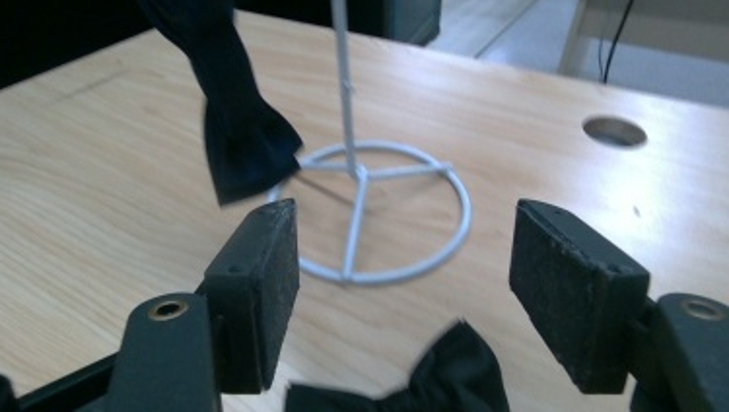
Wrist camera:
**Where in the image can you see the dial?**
No dial visible

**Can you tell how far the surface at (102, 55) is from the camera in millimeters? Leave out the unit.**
497

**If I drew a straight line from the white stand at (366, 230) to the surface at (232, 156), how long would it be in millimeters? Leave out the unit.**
107

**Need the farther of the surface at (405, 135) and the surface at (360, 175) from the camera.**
surface at (405, 135)

